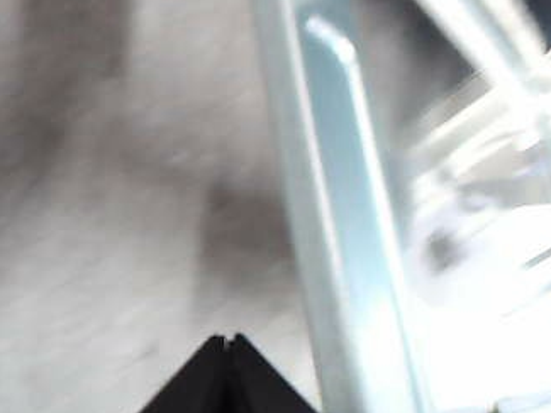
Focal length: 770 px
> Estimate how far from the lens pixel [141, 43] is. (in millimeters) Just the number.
199
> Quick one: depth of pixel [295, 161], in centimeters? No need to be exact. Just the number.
13
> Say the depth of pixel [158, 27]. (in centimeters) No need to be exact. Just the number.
21
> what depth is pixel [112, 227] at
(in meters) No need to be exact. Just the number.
0.19
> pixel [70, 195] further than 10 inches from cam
No.
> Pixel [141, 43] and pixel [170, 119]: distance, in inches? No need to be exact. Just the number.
1
